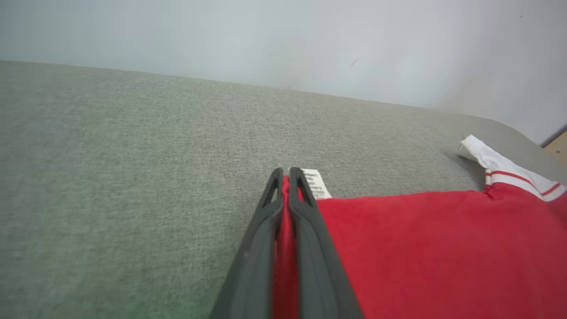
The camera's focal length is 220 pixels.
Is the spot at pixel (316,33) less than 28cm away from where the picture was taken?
Nope
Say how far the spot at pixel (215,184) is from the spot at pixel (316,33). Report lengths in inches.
They're about 13.9in apart.
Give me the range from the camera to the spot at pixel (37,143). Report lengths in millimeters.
Roughly 123mm.
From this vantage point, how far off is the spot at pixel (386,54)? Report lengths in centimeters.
45.2cm or so.
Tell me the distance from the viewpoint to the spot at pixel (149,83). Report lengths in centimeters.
About 21.2cm from the camera.
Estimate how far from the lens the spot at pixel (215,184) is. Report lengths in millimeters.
About 135mm.
